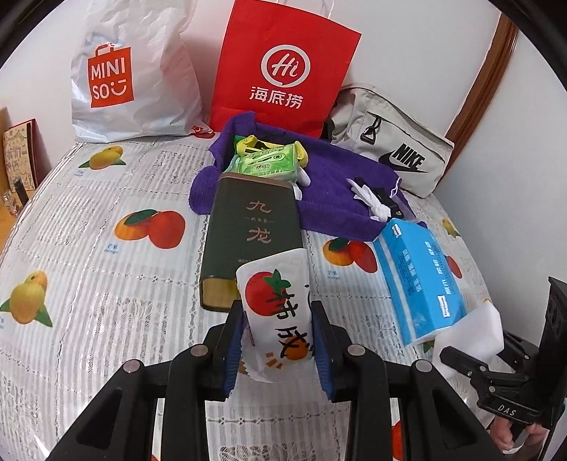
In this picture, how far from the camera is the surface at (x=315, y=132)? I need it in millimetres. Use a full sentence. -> From the lens, the surface at (x=315, y=132) is about 441 millimetres away.
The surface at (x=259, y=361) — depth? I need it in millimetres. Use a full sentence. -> The distance from the camera to the surface at (x=259, y=361) is 99 millimetres.
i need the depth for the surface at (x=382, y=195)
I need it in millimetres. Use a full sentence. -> The distance from the camera to the surface at (x=382, y=195) comes out to 408 millimetres.
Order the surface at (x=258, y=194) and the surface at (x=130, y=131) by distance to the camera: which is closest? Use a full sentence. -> Of the surface at (x=258, y=194) and the surface at (x=130, y=131), the one in front from the camera's view is the surface at (x=258, y=194).
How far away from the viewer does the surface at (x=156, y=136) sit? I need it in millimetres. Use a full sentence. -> The surface at (x=156, y=136) lies at roughly 342 millimetres from the camera.
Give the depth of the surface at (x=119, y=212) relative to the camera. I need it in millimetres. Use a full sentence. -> The camera is separated from the surface at (x=119, y=212) by 219 millimetres.
